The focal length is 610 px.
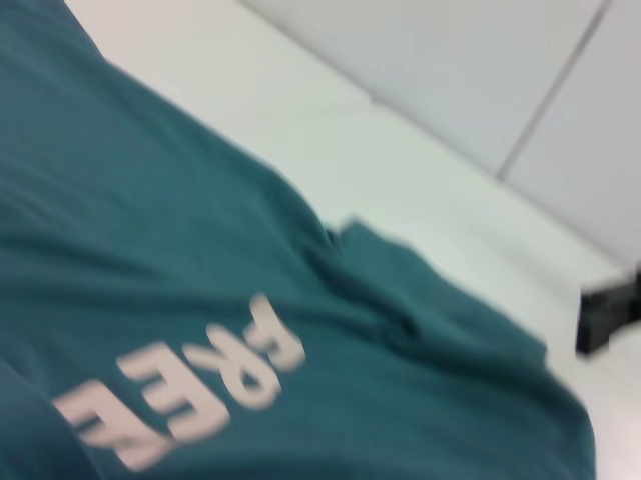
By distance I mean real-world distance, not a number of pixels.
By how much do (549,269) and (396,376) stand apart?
1.060 feet

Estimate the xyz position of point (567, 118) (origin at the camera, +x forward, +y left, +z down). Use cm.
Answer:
(72.8, -30.0, -14.9)

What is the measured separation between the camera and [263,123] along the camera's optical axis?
0.617 metres

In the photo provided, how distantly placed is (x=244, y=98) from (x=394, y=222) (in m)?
0.217

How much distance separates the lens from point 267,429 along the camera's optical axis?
1.000 ft

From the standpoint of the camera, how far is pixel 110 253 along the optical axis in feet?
1.133

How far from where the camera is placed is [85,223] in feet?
1.215

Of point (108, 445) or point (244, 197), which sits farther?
point (244, 197)

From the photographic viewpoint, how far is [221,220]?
1.428ft

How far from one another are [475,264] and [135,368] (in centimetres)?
35.9

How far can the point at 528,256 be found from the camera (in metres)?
0.636

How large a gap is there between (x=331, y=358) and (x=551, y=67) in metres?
0.526

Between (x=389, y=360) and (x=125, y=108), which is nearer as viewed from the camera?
(x=389, y=360)

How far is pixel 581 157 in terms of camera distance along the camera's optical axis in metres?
0.731

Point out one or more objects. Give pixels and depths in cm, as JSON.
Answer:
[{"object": "lettering", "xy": [189, 384], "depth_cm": 31.1}]

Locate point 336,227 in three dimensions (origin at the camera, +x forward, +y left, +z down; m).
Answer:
(0.509, -0.019, -0.014)

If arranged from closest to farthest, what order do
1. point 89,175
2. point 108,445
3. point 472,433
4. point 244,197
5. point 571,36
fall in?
point 108,445
point 472,433
point 89,175
point 244,197
point 571,36

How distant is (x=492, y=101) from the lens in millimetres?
772
